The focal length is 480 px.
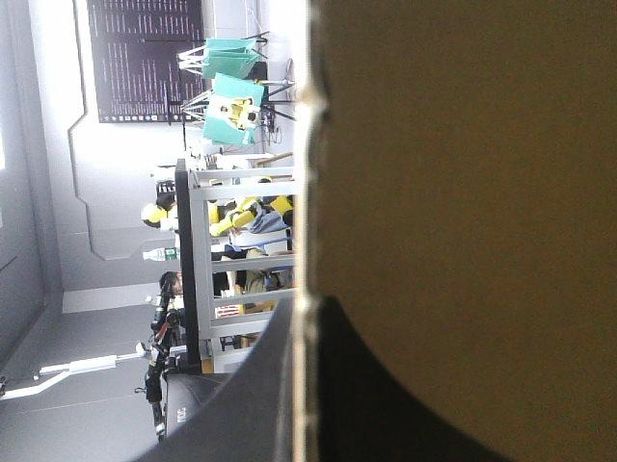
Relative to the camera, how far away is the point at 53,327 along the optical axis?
5315 mm

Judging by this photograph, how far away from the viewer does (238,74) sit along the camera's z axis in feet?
10.684

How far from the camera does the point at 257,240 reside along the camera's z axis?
11.934 feet

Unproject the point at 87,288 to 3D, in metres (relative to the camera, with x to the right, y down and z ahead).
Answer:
(-2.634, 0.983, 5.820)

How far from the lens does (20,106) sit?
5.191 m

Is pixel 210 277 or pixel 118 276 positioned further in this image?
pixel 118 276

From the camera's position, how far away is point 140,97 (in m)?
5.529

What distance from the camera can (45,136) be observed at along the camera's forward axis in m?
5.429

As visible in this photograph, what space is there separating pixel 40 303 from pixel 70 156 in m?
1.713

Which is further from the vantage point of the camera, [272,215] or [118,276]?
[118,276]

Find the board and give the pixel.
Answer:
[464, 193]

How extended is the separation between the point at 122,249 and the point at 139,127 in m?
1.489

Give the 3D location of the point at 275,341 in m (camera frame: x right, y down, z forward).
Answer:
(-0.006, 0.026, 0.093)

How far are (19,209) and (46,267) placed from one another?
0.825 metres

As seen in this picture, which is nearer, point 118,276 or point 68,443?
point 68,443

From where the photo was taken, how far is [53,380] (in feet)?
7.124

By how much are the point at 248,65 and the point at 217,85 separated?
25.6cm

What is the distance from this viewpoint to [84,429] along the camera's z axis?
3.715m
